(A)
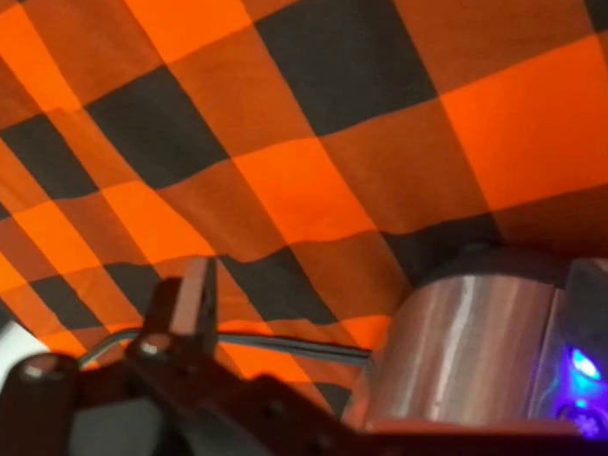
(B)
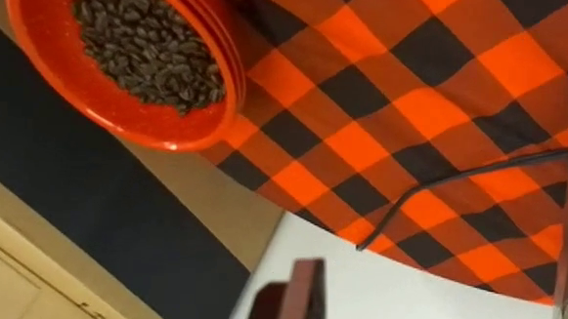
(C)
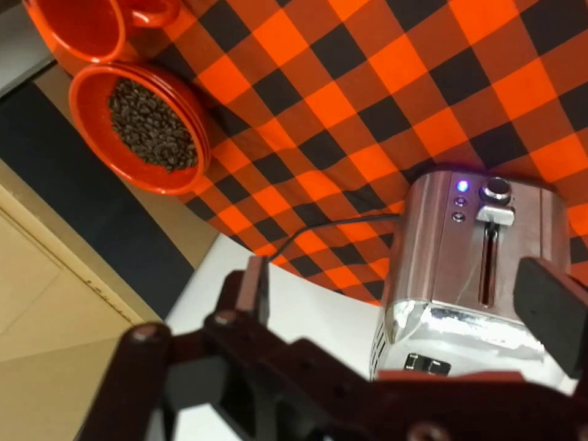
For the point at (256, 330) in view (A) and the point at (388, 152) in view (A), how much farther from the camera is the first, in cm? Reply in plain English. Something like 9.4 cm.
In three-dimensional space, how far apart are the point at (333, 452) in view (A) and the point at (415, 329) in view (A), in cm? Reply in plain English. It's about 9.7 cm.
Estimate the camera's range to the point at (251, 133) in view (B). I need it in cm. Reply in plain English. 58.7 cm.
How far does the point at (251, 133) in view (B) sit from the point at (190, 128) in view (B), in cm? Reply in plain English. Somewhere around 7.4 cm.
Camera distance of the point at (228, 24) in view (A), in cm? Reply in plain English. I'd say 18.1 cm.
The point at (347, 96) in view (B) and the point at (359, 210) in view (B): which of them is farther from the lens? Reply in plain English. That would be the point at (359, 210) in view (B).
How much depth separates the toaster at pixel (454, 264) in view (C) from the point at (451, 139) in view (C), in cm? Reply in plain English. About 6.3 cm.
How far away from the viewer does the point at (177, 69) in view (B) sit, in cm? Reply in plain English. The point at (177, 69) in view (B) sits about 50.1 cm away.
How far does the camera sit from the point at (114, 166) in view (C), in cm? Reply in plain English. That's 53.6 cm.
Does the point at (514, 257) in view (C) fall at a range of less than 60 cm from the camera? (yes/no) Yes.
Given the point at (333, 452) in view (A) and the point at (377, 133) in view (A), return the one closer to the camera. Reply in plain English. The point at (333, 452) in view (A) is closest.
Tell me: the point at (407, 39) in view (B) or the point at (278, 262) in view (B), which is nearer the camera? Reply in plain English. It looks like the point at (407, 39) in view (B) is nearer.
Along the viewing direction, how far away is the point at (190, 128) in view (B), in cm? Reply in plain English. 52.4 cm.
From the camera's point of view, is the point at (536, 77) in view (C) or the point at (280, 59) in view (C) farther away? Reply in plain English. That's the point at (280, 59) in view (C).
